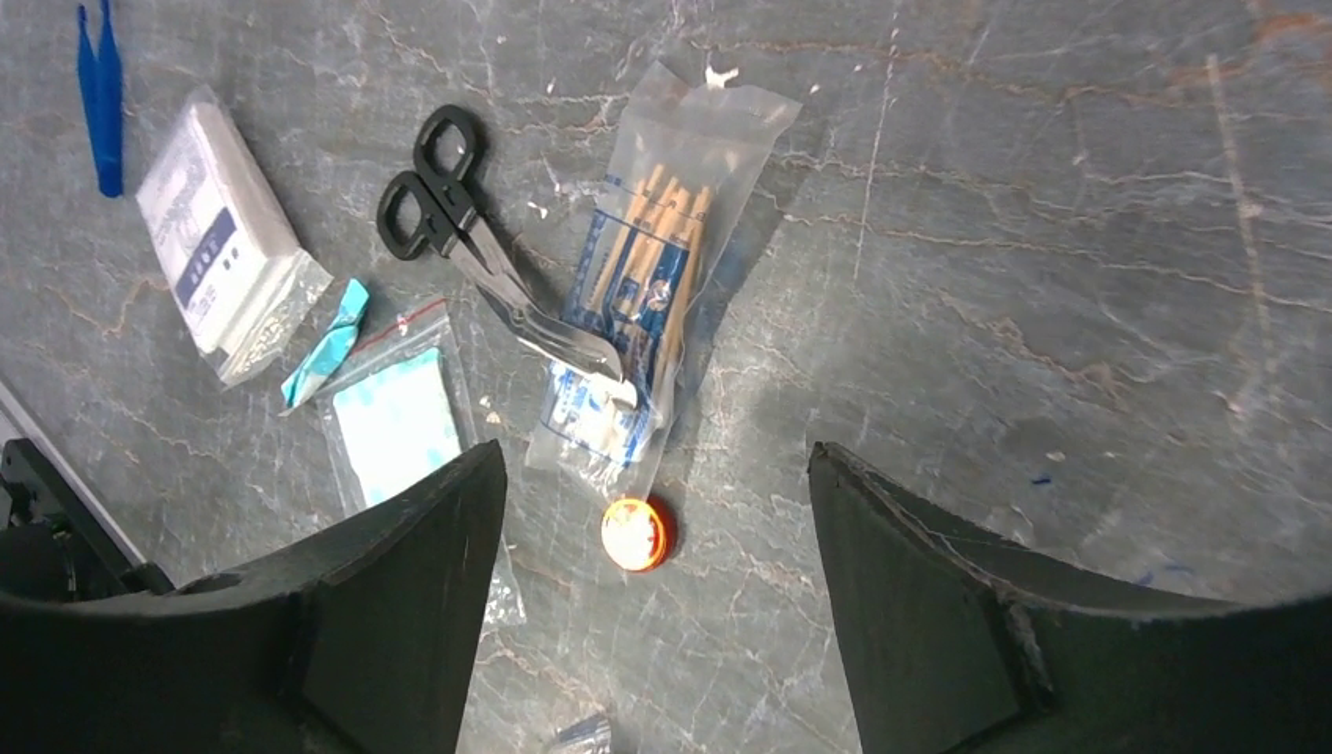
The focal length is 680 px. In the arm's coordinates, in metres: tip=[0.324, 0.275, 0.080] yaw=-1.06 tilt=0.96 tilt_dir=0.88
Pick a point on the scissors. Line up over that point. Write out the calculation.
Scissors: pixel (451, 223)
Where the gripper would land: (756, 429)
Error right in the picture ~ -0.114 m
Error up in the picture ~ 0.072 m
Picture right, in the arm's axes = (cos(yaw), sin(yaw)) = (cos(-1.06), sin(-1.06)) = (0.489, -0.872)
Picture up, in the arm's axes = (-sin(yaw), cos(yaw)) = (0.872, 0.489)
Move = error right * picture right + error up * picture up = -0.114 * (0.489, -0.872) + 0.072 * (0.872, 0.489) = (0.007, 0.135) m
Target = tip + move = (0.324, 0.275) + (0.007, 0.135) = (0.331, 0.410) m
Distance to move = sqrt(0.007**2 + 0.135**2) = 0.135 m
Lined up to begin with (within 0.02 m)? 0.135 >= 0.02, so no
